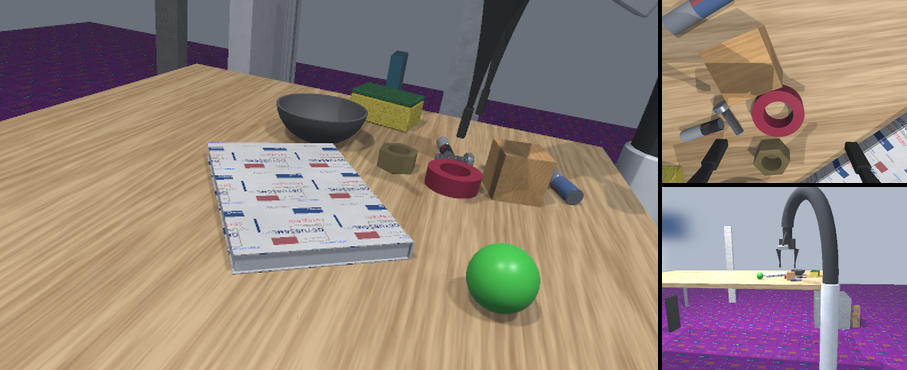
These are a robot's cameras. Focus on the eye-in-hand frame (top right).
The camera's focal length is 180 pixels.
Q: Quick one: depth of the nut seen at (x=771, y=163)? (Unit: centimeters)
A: 23
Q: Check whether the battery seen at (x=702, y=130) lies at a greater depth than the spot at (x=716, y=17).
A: Yes
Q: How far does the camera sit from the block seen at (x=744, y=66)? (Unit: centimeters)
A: 14
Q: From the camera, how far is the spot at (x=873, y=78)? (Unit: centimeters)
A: 20
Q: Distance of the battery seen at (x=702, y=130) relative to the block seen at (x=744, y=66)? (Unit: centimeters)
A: 11
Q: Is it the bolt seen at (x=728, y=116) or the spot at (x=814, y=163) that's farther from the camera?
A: spot at (x=814, y=163)
